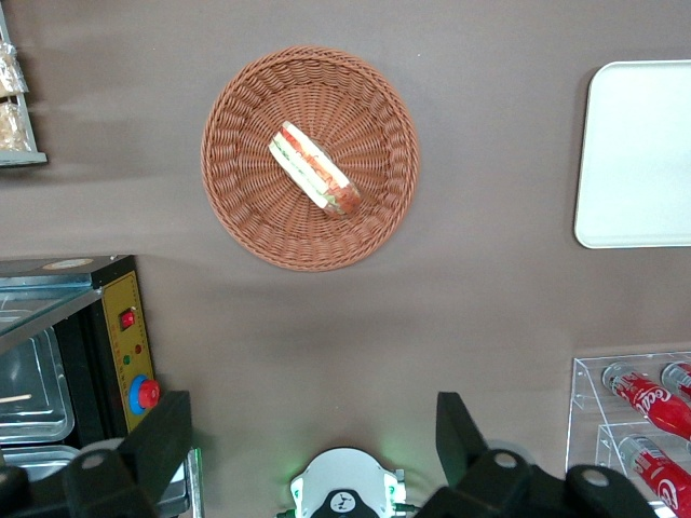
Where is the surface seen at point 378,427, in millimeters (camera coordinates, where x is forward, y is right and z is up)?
(723, 52, -282)

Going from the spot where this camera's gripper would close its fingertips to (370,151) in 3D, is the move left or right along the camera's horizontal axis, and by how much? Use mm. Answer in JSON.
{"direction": "right", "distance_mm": 44}

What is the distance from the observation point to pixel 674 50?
0.58 metres

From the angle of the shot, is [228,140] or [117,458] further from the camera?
[228,140]

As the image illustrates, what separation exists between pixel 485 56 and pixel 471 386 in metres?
0.51

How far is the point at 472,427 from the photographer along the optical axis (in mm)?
121

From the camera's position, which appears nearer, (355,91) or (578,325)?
(355,91)

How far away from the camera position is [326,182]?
507mm

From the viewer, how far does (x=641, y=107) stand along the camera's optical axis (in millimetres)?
597

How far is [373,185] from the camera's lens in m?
0.61

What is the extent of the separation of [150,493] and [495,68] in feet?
2.09

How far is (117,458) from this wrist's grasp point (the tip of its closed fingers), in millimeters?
74

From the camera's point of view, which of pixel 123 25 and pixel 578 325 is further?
pixel 578 325

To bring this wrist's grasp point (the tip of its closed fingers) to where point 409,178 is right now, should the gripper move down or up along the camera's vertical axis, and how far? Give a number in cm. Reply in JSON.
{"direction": "up", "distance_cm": 16.9}

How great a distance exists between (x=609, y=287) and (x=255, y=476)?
0.68 metres

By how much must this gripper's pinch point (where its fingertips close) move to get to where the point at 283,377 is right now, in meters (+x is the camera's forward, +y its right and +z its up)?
(0.534, -0.096, -0.135)

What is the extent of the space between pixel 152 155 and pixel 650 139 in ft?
2.39

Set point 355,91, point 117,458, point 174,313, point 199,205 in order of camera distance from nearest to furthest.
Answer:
point 117,458, point 355,91, point 199,205, point 174,313

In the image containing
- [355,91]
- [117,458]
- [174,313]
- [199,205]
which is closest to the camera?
[117,458]

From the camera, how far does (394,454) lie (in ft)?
2.41

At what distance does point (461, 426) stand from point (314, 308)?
55.6 centimetres

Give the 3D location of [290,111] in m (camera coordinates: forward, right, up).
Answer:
(0.586, -0.080, 0.214)

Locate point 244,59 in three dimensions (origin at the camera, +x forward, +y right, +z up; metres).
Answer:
(0.581, -0.145, 0.285)

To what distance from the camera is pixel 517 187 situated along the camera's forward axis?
0.63 m

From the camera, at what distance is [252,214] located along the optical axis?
614 mm

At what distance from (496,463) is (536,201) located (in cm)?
60.3

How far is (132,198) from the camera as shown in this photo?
0.62 meters
